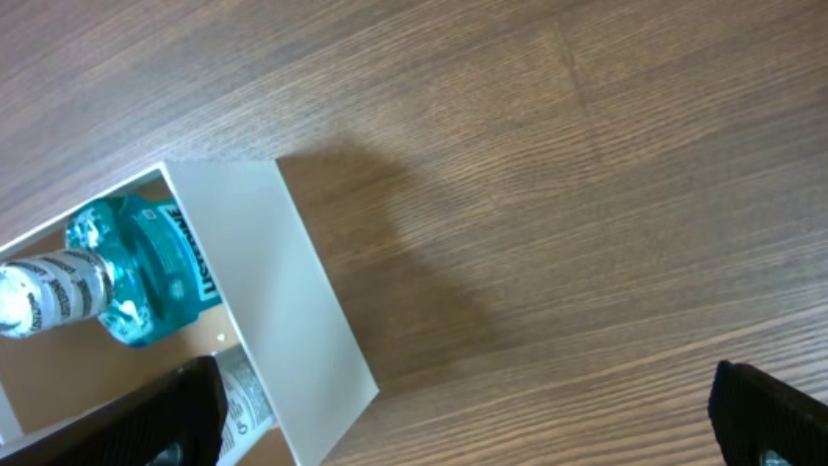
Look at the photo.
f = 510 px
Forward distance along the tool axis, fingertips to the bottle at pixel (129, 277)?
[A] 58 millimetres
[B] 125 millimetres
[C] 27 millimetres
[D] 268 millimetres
B
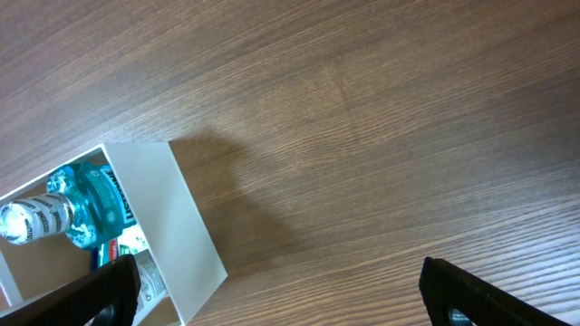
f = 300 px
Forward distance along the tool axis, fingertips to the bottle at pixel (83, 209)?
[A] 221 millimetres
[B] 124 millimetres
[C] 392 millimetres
B
